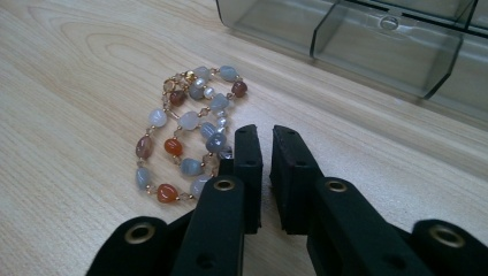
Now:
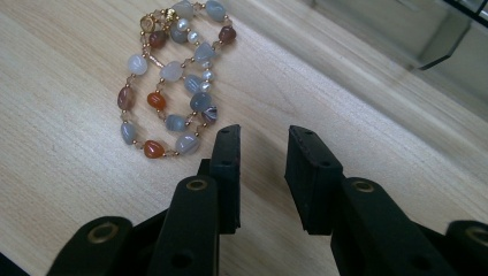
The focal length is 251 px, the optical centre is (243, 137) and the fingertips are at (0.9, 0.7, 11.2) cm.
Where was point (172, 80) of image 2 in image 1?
[188, 129]
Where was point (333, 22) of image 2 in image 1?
[333, 74]
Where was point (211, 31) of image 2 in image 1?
[224, 90]
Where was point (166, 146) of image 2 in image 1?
[180, 190]
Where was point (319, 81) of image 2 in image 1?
[329, 120]
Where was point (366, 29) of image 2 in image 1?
[365, 75]
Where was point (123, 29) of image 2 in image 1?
[148, 94]
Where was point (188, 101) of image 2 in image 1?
[203, 146]
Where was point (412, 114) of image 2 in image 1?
[435, 142]
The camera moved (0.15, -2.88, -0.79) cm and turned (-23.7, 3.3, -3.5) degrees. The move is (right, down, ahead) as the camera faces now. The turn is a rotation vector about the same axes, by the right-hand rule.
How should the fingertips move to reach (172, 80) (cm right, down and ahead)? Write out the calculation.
Match in image 1: (188, 129)
Lens distortion: small
Corrected for the turn = (188, 129) rotated by (23.7, -3.3, 3.5) degrees = (169, 12)
Parallax in y = 12 - 80 = -68 px
Pixels from centre = 12 - 137 = -125 px
Depth = (focal length · move down - pixels from centre · move ahead) / parallax = (251 · (-2.88) - (-125) · (-0.79)) / (-68) = (-722.88 - 98.75) / (-68) = -821.63 / (-68) = 12.1 cm
Right of the camera = (x - centre x) · depth / focal length = (172 - 243) · 12.1 / 251 = -3.4 cm
Down from the camera = (y - centre y) · depth / focal length = (80 - 137) · 12.1 / 251 = -2.7 cm
From the fingertips = (right, down, depth) - fingertips = (-3.4, -2.7, 12.1) - (0.9, 0.7, 11.2) = (-4.3, -3.4, 0.9) cm
Between the fingers? no
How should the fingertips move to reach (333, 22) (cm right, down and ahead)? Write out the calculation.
Match in image 1: (333, 74)
Lens distortion: small
Corrected for the turn = (333, 74) rotated by (23.7, -3.3, 3.5) degrees = (342, -47)
Parallax in y = -47 - 22 = -69 px
Pixels from centre = -47 - 137 = -184 px
Depth = (focal length · move down - pixels from centre · move ahead) / parallax = (251 · (-2.88) - (-184) · (-0.79)) / (-69) = (-722.88 - 145.36) / (-69) = -868.24 / (-69) = 12.6 cm
Right of the camera = (x - centre x) · depth / focal length = (333 - 243) · 12.6 / 251 = 4.5 cm
Down from the camera = (y - centre y) · depth / focal length = (22 - 137) · 12.6 / 251 = -5.8 cm
From the fingertips = (right, down, depth) - fingertips = (4.5, -5.8, 12.6) - (0.9, 0.7, 11.2) = (3.6, -6.5, 1.4) cm
Between the fingers? no
